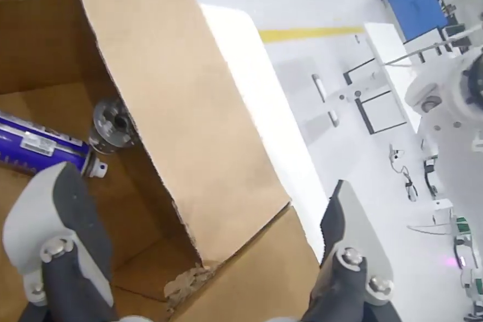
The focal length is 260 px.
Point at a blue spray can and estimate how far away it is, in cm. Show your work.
Location: (27, 144)
Endpoints: (30, 172), (46, 127)
Size in the image = √((46 - 30)² + (172 - 127)²) = 48 px
Physical size ≈ 4.4 cm
Depth = focal length · physical size / size in the image = 260 · 4.4 / 48 = 23.8 cm
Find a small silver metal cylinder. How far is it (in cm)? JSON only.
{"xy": [113, 133], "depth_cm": 26.5}
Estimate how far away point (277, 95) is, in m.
0.613
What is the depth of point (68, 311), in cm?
6.9
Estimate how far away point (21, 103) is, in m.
0.264
